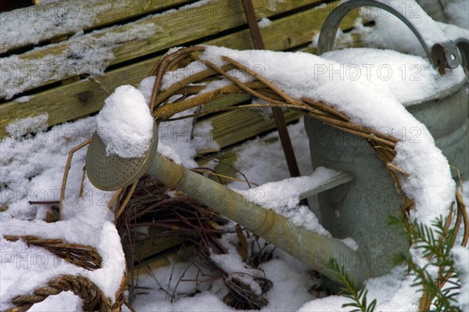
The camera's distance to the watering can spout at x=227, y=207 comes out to 105.7 centimeters.
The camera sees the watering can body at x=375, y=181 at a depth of 112.4 centimeters.
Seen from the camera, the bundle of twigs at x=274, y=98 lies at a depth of 108.3 centimeters.
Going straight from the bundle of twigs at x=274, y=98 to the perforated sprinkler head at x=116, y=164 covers 23.4 centimeters.
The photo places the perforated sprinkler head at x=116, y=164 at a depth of 96.2 centimeters.
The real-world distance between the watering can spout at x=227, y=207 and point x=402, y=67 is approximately 29.5 centimeters.
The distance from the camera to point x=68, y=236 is 106.1 centimeters.
